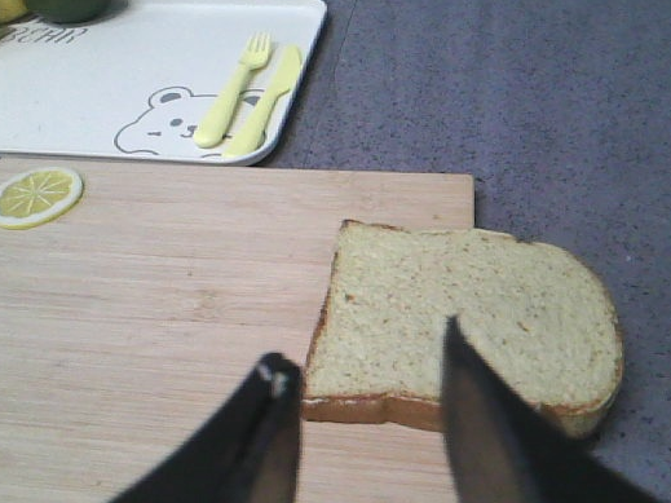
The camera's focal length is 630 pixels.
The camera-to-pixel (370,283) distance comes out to 0.331m.
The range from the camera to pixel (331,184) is 0.410m.
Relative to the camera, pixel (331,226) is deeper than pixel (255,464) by 0.298m.
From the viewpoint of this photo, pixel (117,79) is 0.544m away.
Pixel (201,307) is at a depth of 0.348m.
